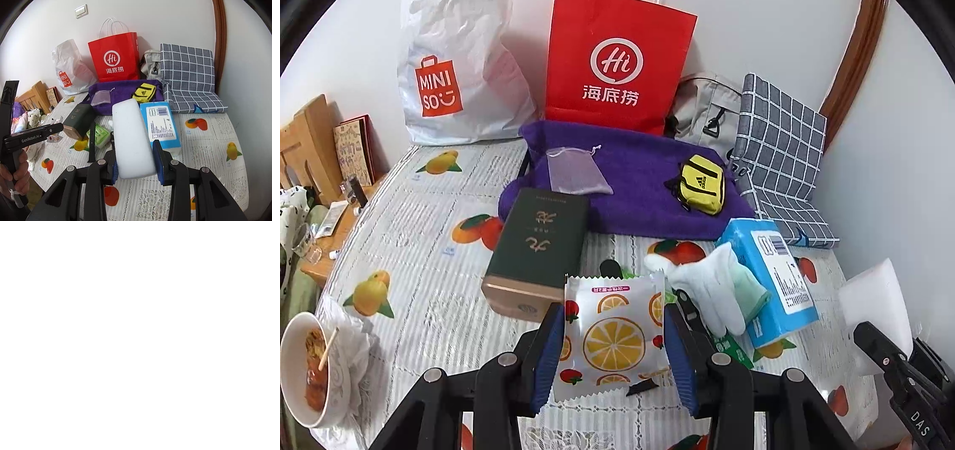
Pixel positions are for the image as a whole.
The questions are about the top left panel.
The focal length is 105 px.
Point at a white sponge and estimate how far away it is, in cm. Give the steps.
Location: (133, 139)
Opposite edges: (114, 142), (148, 136)
Apparent size = sqrt((148 - 114)^2 + (142 - 136)^2) = 35 px
True size ≈ 3.5 cm
Distance from the camera = focal length * true size / apparent size = 105 * 3.5 / 35 = 10.5 cm
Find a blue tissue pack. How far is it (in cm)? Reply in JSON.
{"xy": [161, 125], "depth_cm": 25.4}
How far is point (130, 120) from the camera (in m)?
0.107
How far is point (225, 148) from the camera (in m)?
0.227
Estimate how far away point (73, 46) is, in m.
0.366
